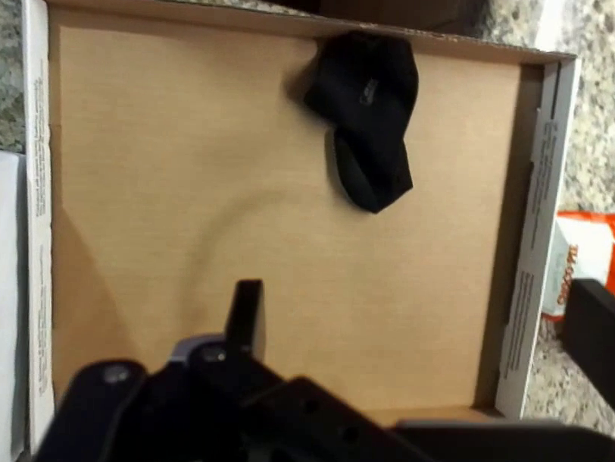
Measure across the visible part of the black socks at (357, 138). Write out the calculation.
Actual size: about 13.0 cm
Edges: (353, 204), (364, 32)
Size in pixels = sqrt((364 - 353)^2 + (204 - 32)^2) = 172 px
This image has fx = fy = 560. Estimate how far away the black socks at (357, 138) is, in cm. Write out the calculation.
Depth = focal length * actual size / size in pixels = 560 * 13.0 / 172 = 42.3 cm
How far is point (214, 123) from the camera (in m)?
0.416
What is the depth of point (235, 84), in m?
0.413
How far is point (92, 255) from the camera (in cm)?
41.5
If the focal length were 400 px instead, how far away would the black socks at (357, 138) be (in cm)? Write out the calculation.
Depth = focal length * actual size / size in pixels = 400 * 13.0 / 172 = 30.2 cm
